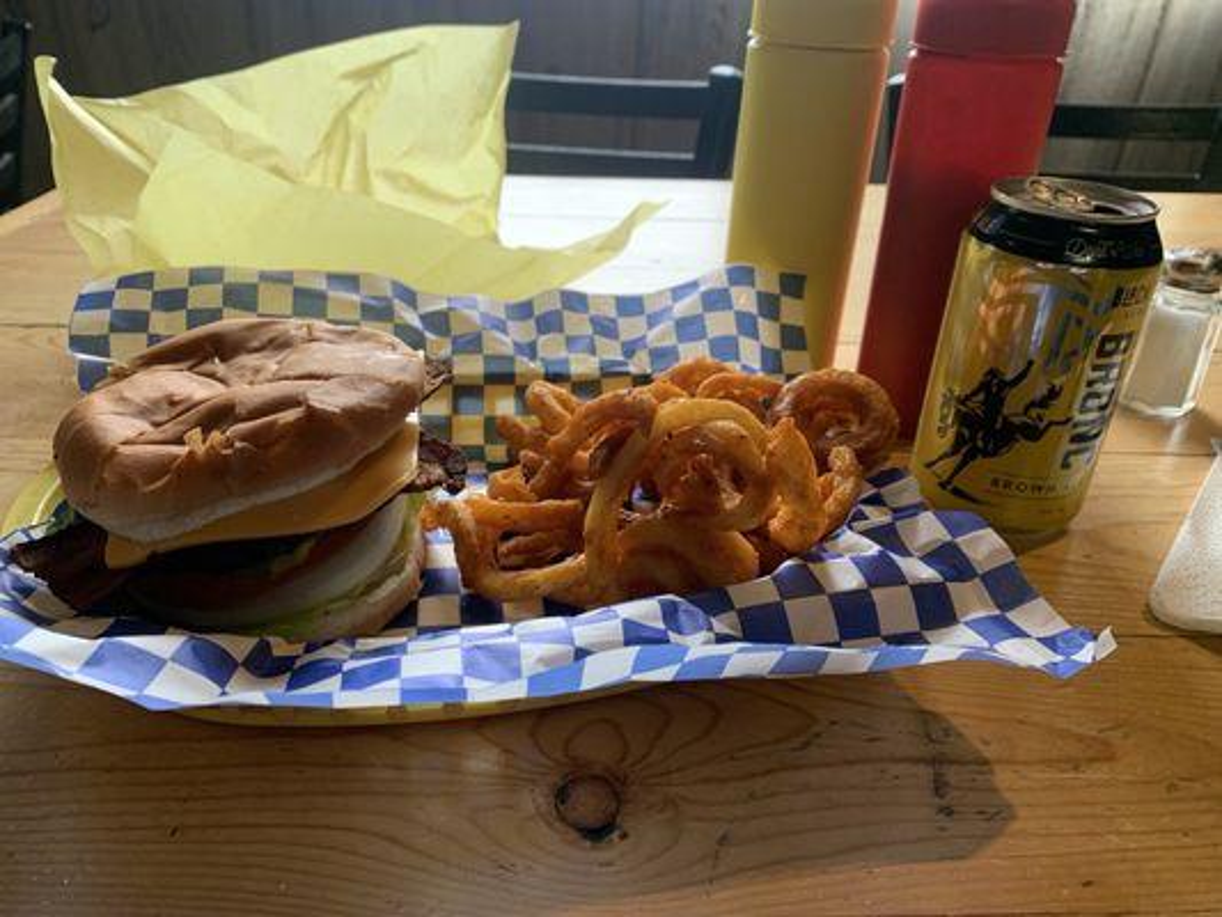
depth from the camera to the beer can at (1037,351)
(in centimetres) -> 49.1 centimetres, roughly.
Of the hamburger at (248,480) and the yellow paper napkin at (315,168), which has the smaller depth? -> That would be the hamburger.
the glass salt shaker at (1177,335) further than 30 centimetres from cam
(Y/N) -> Y
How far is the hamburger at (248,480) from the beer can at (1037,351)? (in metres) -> About 0.261 metres apart.
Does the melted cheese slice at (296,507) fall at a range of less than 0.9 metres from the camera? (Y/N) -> Y
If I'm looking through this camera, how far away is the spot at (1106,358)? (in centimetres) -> Maybe 49.1 centimetres.
